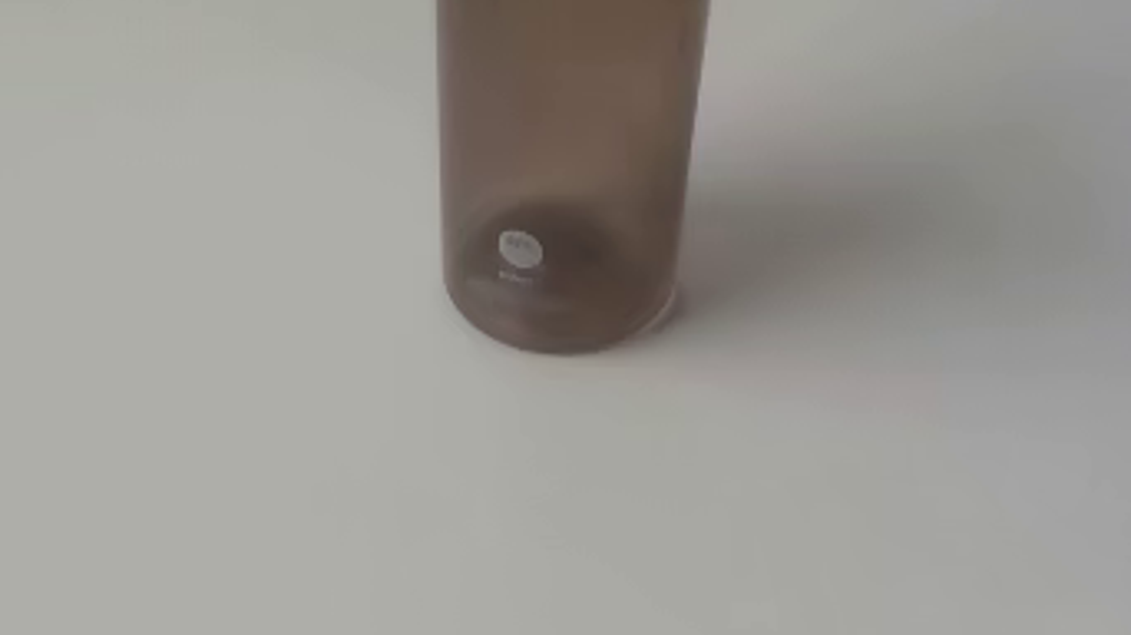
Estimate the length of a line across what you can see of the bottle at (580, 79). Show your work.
Real size ≈ 5.8 cm
Endpoints: (438, 79), (699, 79)
Size in the image = 699 - 438 = 261 px
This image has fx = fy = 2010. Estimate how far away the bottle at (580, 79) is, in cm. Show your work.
Depth = focal length × real size / size in the image = 2010 × 5.8 / 261 = 44.7 cm
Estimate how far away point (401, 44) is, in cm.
58.1
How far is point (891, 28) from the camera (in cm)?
57.4
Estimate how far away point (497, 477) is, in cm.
47.3
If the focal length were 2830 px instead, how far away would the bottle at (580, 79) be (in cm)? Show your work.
Depth = focal length × real size / size in the image = 2830 × 5.8 / 261 = 62.9 cm
